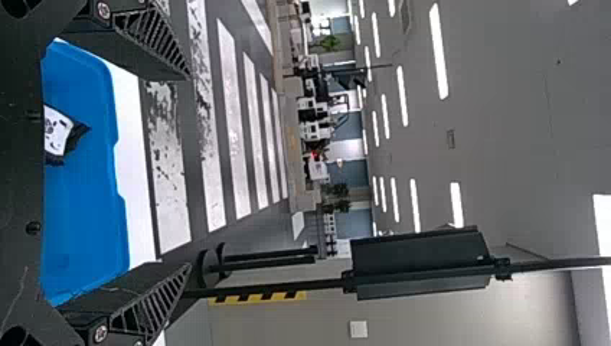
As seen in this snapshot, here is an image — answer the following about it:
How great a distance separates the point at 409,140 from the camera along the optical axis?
21.275 ft

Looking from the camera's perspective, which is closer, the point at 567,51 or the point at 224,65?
the point at 567,51

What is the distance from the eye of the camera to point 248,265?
249.3 cm

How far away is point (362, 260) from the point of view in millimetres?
1689

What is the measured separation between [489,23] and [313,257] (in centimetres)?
275.7

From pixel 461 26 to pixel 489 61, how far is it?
78.3 cm

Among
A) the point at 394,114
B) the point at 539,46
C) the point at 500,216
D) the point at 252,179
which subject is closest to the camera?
the point at 539,46

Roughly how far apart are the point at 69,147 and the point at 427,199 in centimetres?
572.9

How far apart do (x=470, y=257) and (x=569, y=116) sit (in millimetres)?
1307

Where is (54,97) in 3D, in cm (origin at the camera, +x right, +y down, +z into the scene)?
(-36.2, -10.7, 44.4)

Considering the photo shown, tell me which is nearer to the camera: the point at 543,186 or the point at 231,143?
the point at 543,186

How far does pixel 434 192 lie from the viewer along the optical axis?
5125mm

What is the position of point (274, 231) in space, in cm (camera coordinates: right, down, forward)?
(-51.3, 97.7, 511.7)

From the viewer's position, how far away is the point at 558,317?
7.276ft

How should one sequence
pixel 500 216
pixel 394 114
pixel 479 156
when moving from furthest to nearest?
pixel 394 114
pixel 479 156
pixel 500 216

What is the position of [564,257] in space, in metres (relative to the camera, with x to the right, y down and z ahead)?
(1.891, 0.627, 2.260)

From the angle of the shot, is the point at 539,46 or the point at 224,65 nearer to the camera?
the point at 539,46

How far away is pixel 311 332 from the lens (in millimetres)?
2401

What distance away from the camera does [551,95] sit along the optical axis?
2.23 metres

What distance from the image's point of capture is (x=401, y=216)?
7739 millimetres

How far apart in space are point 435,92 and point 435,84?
127 millimetres

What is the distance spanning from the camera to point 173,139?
2.26 m

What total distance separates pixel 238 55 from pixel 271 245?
2.79 meters
